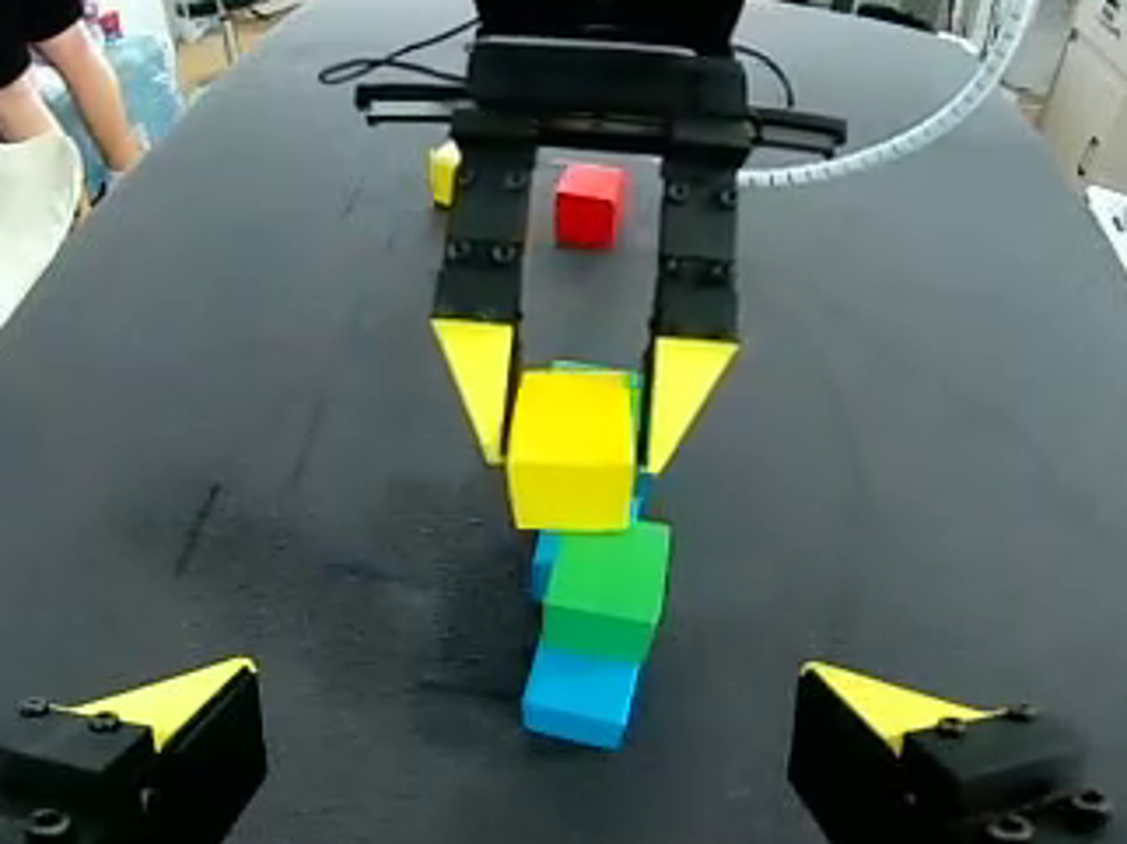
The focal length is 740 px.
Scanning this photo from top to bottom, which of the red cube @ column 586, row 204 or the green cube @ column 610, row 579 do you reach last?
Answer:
the green cube
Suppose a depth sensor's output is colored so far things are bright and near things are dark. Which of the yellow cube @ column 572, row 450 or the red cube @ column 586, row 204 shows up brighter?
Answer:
the red cube
